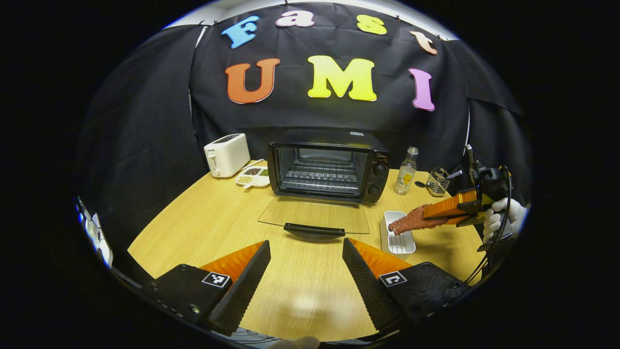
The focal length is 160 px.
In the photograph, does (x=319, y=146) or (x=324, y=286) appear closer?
(x=324, y=286)

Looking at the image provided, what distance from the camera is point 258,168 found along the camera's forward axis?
645 mm

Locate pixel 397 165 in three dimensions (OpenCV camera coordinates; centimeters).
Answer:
(50.4, -8.3, 76.4)

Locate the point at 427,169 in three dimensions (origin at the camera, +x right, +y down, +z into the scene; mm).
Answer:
(743, -58, 749)

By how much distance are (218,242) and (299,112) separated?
690 millimetres

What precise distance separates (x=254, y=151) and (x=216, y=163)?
0.902 feet

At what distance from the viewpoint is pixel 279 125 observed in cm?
72.4

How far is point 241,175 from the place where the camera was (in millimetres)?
598

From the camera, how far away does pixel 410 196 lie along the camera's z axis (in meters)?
0.474

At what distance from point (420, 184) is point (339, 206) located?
41.1 centimetres

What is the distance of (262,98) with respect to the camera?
2.157 feet

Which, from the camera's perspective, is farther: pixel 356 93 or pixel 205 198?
pixel 356 93

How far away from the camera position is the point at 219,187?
0.530 meters

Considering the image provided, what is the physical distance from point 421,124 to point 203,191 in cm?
110.2

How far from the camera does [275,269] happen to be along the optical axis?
0.863 feet

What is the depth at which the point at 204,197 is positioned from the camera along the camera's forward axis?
470mm

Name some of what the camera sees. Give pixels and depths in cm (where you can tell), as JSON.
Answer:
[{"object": "divided snack dish", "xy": [253, 176], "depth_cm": 58.6}, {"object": "white toaster", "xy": [227, 154], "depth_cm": 55.1}, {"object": "wire holder", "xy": [438, 181]}, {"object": "small bottle", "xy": [406, 170], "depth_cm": 44.4}, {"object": "white tray", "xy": [397, 232], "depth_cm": 25.4}, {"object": "black electric oven", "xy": [330, 164], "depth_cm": 60.3}]
